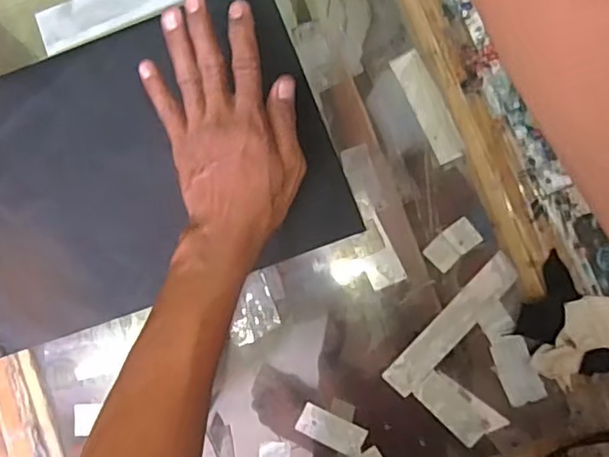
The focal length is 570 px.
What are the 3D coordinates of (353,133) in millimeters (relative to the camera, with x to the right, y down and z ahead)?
(40, -85, 508)

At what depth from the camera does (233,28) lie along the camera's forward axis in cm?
39.8

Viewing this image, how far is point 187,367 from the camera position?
14.26 inches

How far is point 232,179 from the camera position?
1.320 feet

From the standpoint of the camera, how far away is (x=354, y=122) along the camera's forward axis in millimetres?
508

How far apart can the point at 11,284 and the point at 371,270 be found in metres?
0.320

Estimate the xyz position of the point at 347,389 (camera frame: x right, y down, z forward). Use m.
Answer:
(0.032, 0.134, 0.507)

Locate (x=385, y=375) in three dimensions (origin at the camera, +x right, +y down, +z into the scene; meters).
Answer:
(0.064, 0.121, 0.507)

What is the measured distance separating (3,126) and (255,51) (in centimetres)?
25.7

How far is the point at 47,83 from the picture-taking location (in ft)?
1.595

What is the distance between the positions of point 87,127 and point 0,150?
8.5 cm

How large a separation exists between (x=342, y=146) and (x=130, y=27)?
22.4 cm

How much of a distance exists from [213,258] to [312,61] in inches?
8.32

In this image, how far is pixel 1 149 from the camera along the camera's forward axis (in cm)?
48.0

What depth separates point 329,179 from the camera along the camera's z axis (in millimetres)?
512

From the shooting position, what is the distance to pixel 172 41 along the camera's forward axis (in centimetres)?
39.8

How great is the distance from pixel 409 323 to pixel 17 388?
349 mm

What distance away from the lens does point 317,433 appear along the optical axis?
501 mm
